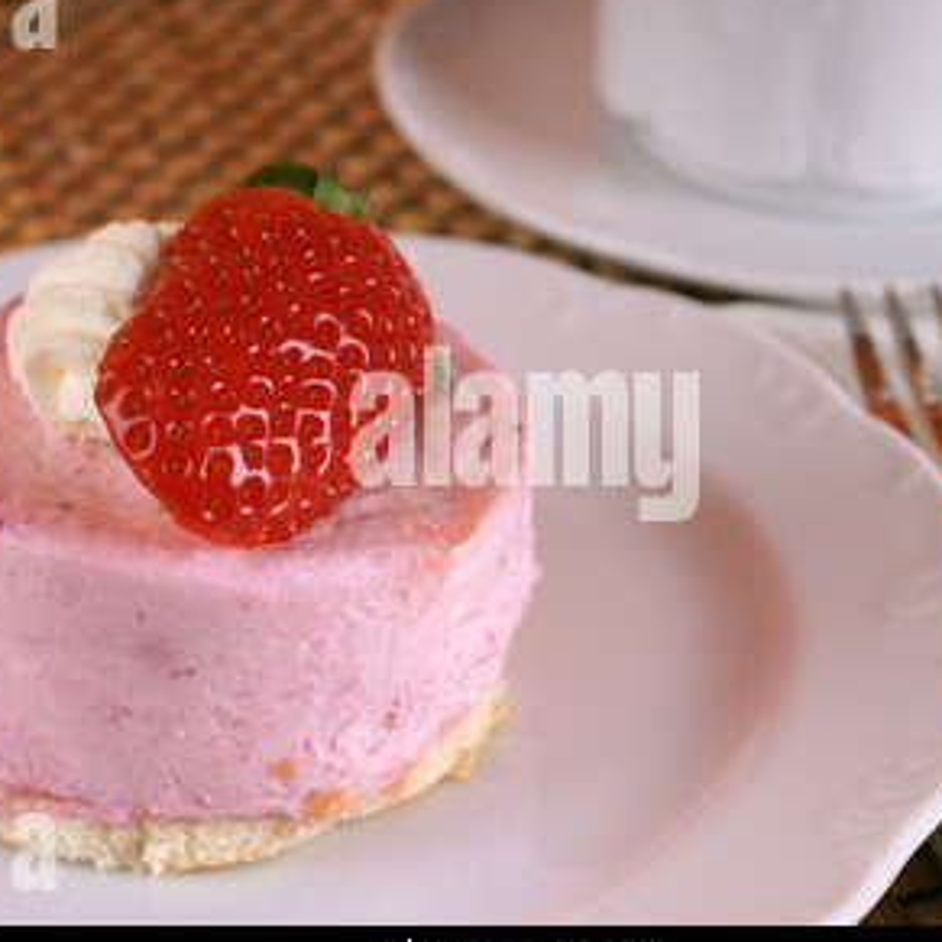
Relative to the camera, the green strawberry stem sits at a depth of 380 mm.
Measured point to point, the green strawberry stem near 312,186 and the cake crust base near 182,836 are 80 mm apart.
